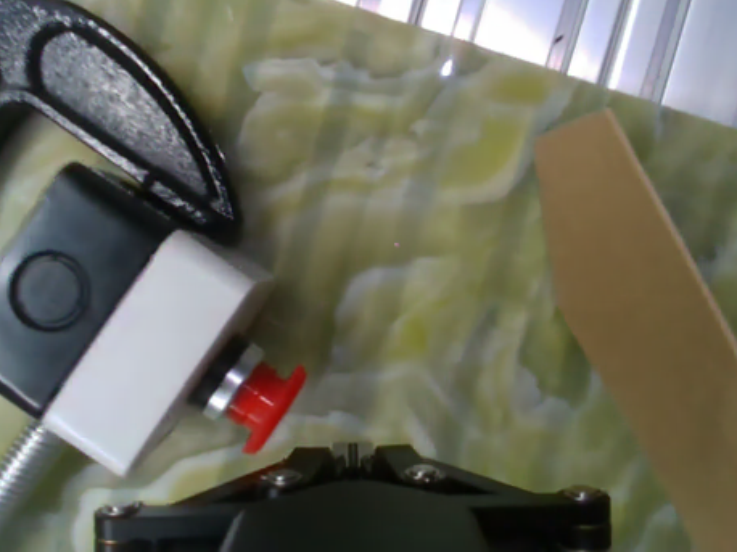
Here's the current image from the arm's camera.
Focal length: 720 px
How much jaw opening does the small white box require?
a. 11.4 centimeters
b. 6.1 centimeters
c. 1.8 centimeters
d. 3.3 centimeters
d.

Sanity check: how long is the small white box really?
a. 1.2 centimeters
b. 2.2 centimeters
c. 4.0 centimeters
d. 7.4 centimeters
d.

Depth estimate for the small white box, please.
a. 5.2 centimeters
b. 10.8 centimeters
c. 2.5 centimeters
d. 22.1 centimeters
d.

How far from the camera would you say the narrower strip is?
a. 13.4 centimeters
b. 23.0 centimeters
b.

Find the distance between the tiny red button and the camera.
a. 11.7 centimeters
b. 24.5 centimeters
b.

